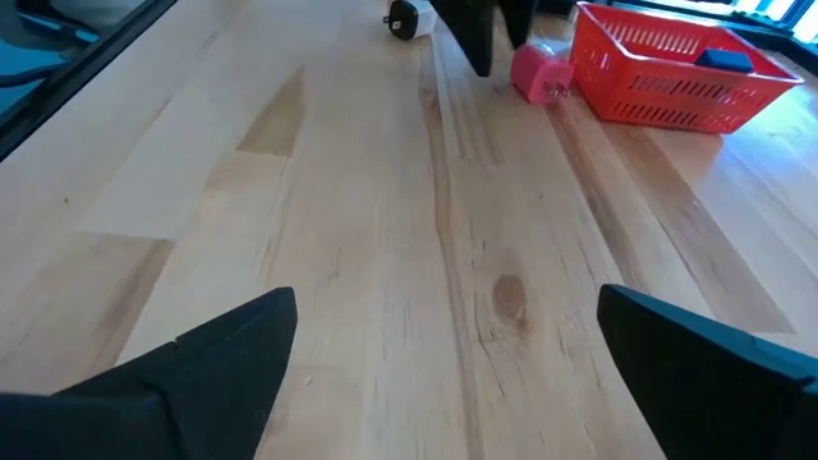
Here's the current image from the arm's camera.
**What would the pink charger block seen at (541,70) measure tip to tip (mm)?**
57 mm

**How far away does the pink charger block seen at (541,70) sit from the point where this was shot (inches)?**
12.8 in

